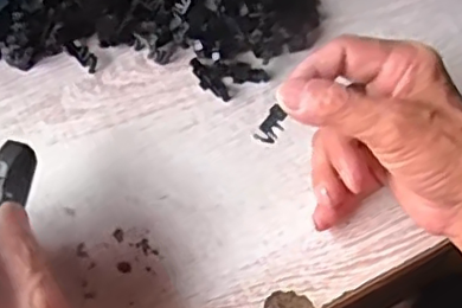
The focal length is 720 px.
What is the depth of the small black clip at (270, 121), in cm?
38.3
